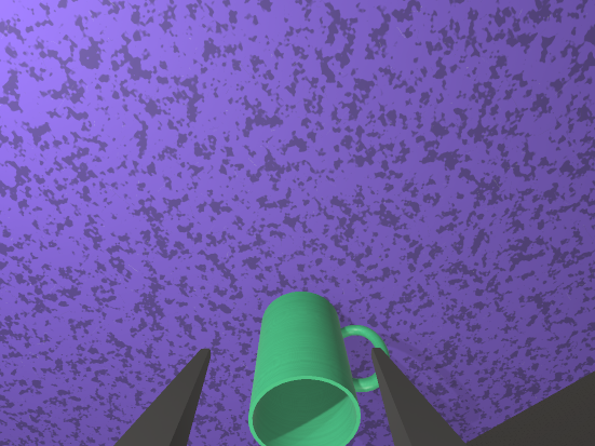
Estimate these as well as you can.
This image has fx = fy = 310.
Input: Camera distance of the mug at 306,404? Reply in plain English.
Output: The mug at 306,404 is at a depth of 29.7 cm.
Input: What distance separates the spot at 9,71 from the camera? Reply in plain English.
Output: Along the camera's viewing axis, the spot at 9,71 is 26.0 cm out.
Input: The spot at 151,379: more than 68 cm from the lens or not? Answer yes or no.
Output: no
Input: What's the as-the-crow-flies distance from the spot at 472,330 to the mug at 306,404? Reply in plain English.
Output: The straight-line distance between the spot at 472,330 and the mug at 306,404 is 20.4 cm.
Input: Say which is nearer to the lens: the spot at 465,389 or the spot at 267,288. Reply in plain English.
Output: The spot at 465,389 and the spot at 267,288 differ in depth, and the closer of them is the spot at 267,288.
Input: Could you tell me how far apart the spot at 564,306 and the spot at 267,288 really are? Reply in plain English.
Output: The distance of the spot at 564,306 from the spot at 267,288 is about 32.8 cm.
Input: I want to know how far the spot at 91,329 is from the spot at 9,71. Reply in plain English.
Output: A straight line from the spot at 91,329 to the spot at 9,71 would be 25.5 cm long.
